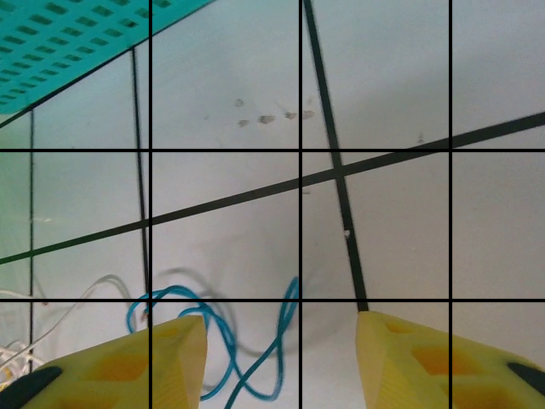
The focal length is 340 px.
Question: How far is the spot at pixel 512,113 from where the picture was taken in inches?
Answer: 3.9 inches.

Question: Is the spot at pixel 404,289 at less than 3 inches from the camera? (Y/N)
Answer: N.

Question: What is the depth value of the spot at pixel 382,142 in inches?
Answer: 4.5 inches.

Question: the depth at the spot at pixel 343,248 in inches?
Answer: 4.6 inches.

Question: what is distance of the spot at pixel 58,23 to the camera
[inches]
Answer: 5.7 inches.

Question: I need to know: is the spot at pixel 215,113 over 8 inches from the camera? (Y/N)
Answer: N.

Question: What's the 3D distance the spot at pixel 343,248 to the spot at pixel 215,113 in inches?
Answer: 3.3 inches.

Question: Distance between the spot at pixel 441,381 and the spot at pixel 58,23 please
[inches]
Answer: 7.3 inches.

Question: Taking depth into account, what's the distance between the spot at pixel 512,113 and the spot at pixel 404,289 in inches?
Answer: 2.4 inches.

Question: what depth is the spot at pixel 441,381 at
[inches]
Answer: 2.3 inches.

